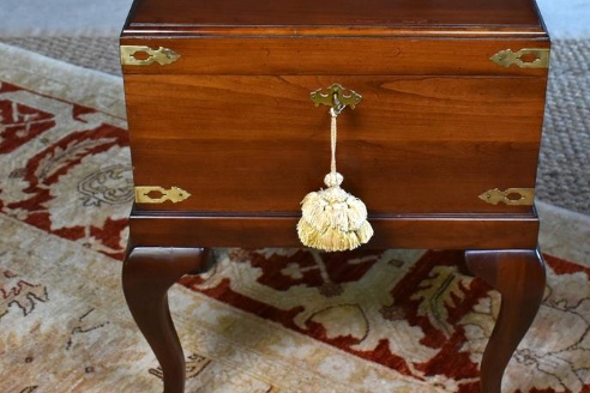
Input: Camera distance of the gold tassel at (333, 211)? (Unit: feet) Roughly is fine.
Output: Approximately 6ft.
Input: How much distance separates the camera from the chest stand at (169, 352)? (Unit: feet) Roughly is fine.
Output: It's roughly 7ft from the lens.
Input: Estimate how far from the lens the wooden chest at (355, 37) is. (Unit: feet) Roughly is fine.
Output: I'd estimate 6ft.
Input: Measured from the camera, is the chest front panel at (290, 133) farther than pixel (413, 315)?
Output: No
